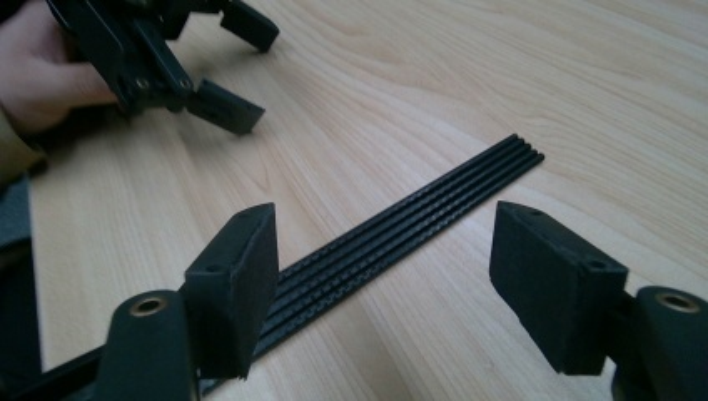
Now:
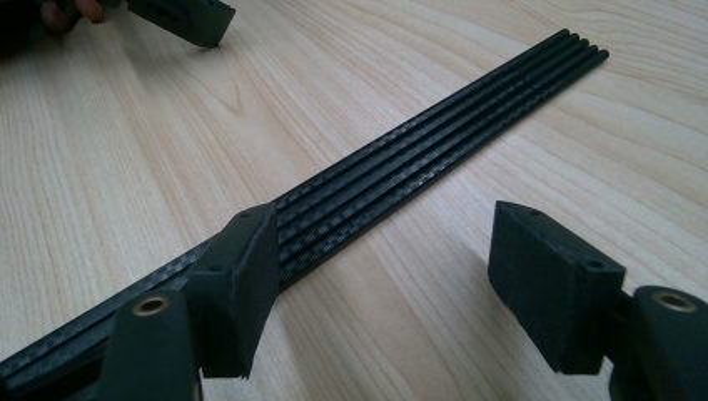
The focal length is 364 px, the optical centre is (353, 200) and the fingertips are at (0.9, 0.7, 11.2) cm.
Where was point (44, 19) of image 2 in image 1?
[120, 107]
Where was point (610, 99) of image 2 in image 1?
[543, 192]
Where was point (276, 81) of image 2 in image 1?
[295, 165]
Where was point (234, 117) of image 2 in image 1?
[263, 194]
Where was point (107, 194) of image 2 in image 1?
[170, 252]
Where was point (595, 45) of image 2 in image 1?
[535, 149]
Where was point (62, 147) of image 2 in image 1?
[135, 212]
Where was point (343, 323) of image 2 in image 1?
[338, 357]
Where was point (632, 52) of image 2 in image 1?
[563, 154]
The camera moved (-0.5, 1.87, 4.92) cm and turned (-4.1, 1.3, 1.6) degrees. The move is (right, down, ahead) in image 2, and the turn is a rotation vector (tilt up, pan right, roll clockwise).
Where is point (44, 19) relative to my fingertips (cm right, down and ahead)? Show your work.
Same point in image 1: (120, 107)
Lens distortion: small
With the camera's turn undone = (120, 107) rotated by (4.1, -1.3, -1.6) degrees = (100, 84)
Parallax in y = 84 - 19 = 65 px
Pixels from centre = 84 - 200 = -116 px
Depth = (focal length * move down - pixels from centre * move ahead) / parallax = (364 * 1.87 - (-116) * 4.92) / 65 = (680.68 - (-570.72)) / 65 = 1251.4 / 65 = 19.3 cm
Right of the camera = (x - centre x) * depth / focal length = (44 - 353) * 19.3 / 364 = -16.4 cm
Down from the camera = (y - centre y) * depth / focal length = (19 - 200) * 19.3 / 364 = -9.6 cm
Offset = (right, down, depth) - fingertips = (-16.4, -9.6, 19.3) - (0.9, 0.7, 11.2) = (-17.3, -10.3, 8.1) cm
Between the fingers? no
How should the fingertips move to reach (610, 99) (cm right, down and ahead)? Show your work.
Same point in image 1: (543, 192)
Lens distortion: small
With the camera's turn undone = (543, 192) rotated by (4.1, -1.3, -1.6) degrees = (533, 161)
Parallax in x = 533 - 610 = -77 px
Pixels from centre = 533 - 353 = 180 px
Depth = (focal length * move right - pixels from centre * move ahead) / parallax = (364 * (-0.5) - 180 * 4.92) / (-77) = (-182 - 885.6) / (-77) = -1067.6 / (-77) = 13.9 cm
Right of the camera = (x - centre x) * depth / focal length = (610 - 353) * 13.9 / 364 = 9.8 cm
Down from the camera = (y - centre y) * depth / focal length = (99 - 200) * 13.9 / 364 = -3.9 cm
Offset = (right, down, depth) - fingertips = (9.8, -3.9, 13.9) - (0.9, 0.7, 11.2) = (8.9, -4.6, 2.7) cm
Between the fingers? no
